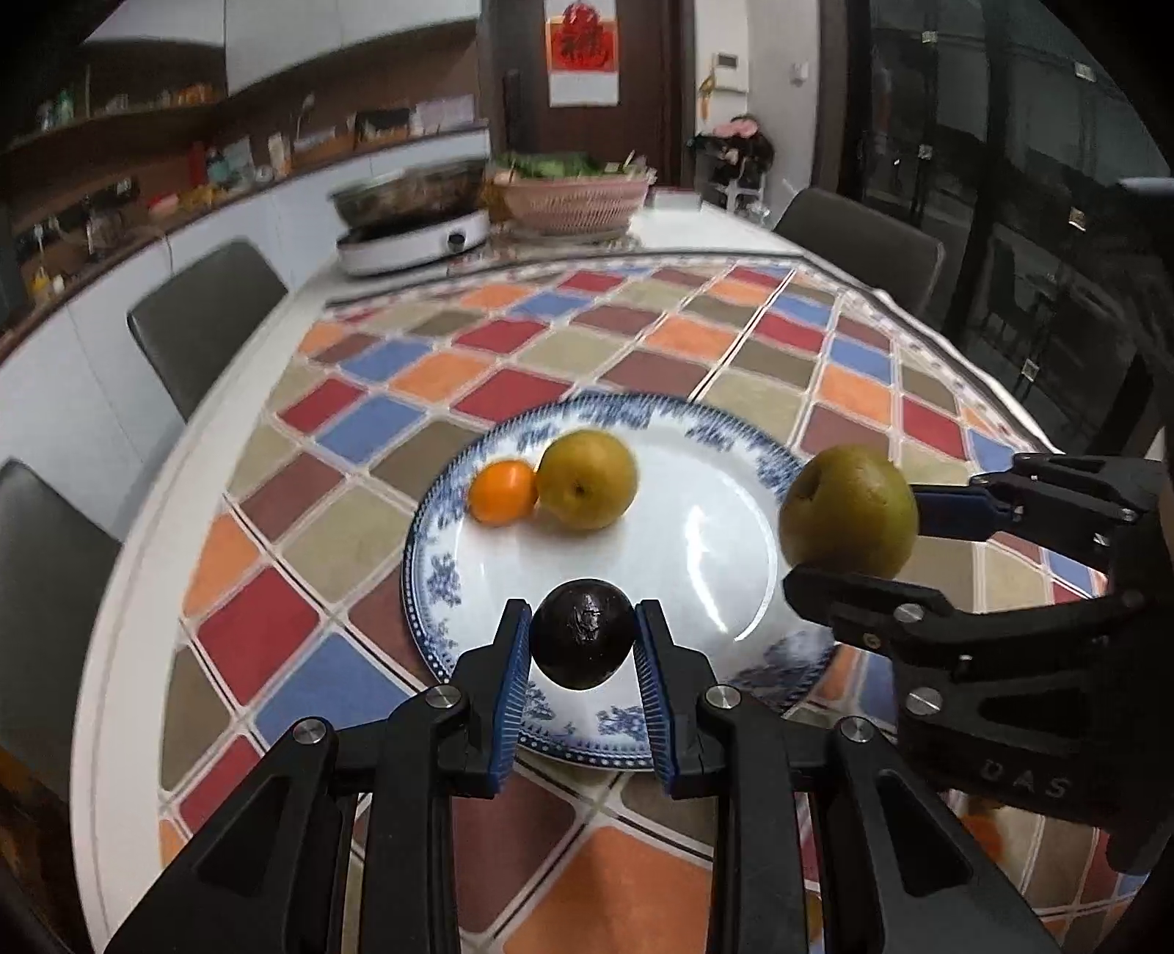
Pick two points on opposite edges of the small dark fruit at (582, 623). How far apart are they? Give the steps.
Real span ≈ 2.8 cm
Endpoints: (582, 579), (582, 690)
Span in the image = 690 - 579 = 111 px
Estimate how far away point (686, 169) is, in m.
1.731
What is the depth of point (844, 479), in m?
0.116
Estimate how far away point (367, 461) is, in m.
0.275
